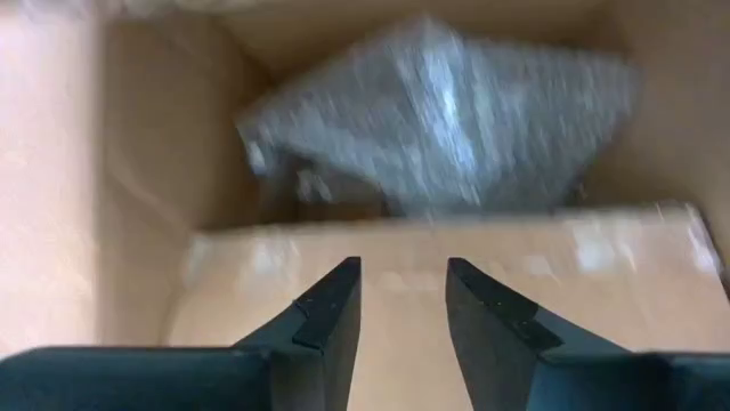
**How far is pixel [507, 333] from me, looking through this camera? Measure in cm.**
It's roughly 6.7cm from the lens.

**Depth of pixel [540, 314] from the viewer? Measure in cm.**
Roughly 7.0cm.

**Can you tell if pixel [561, 327] is closer to the camera than pixel [668, 363]? Write 1 for yes and 0 for no.**
0

**Which one is more in the foreground, pixel [478, 387] or pixel [301, 359]?**
Pixel [301, 359].

**What is the distance between the camera and pixel [591, 353]? Measure in cm.**
5.6cm, roughly.

